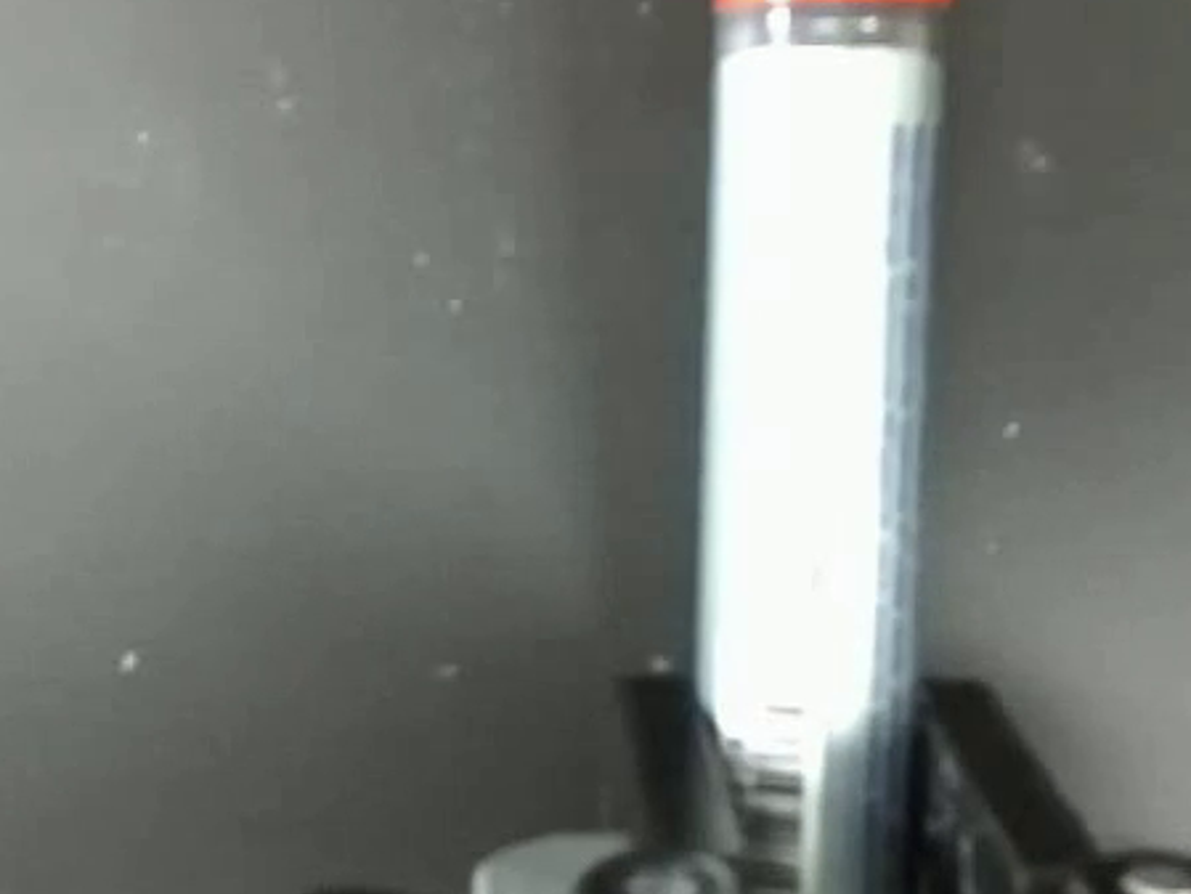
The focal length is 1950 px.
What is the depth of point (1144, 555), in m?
0.183
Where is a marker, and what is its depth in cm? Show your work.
Position in the image: (786, 367)
Edges: (710, 341), (922, 349)
Span in the image = sqrt((922 - 710)^2 + (349 - 341)^2) = 212 px
Physical span: about 1.7 cm
Distance from the camera = focal length * physical span / span in the image = 1950 * 1.7 / 212 = 15.6 cm
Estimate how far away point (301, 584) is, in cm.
18.1
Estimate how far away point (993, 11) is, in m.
0.178
